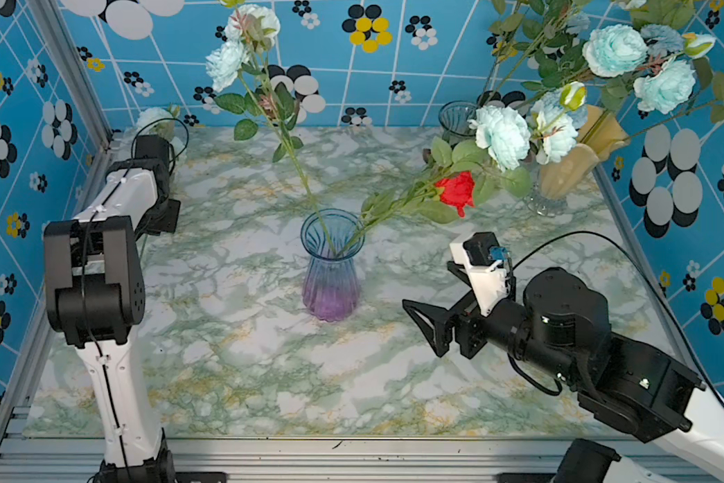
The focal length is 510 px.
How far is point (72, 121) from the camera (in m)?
1.136
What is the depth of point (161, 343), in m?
0.911
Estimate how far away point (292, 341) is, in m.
0.912
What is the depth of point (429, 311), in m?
0.608
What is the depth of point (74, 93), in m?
1.132
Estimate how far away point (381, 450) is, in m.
0.815
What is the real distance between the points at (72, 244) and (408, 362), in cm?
58.7
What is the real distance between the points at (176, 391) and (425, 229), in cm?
56.7
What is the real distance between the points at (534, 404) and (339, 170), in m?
0.596
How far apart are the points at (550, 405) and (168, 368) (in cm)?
64.4
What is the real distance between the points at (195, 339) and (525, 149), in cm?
64.5
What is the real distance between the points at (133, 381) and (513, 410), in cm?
60.4
